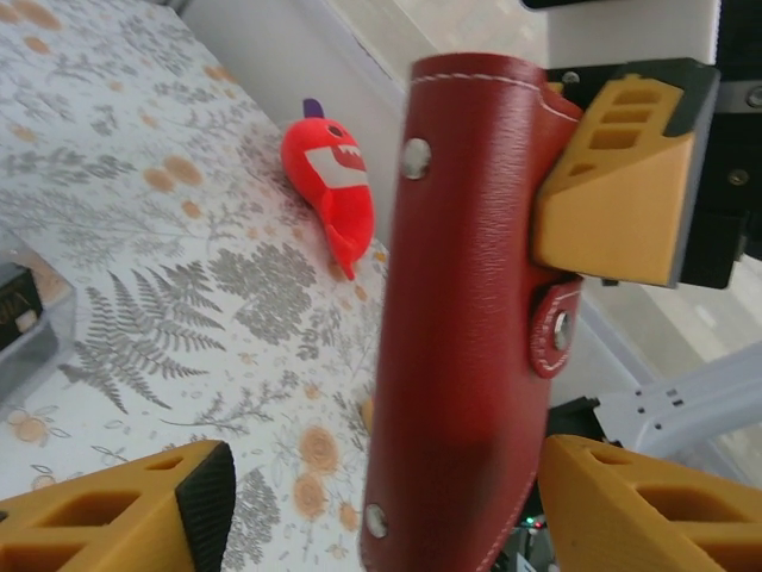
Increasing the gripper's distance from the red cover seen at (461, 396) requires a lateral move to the left.
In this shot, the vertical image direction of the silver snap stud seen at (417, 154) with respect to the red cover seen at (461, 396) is up.
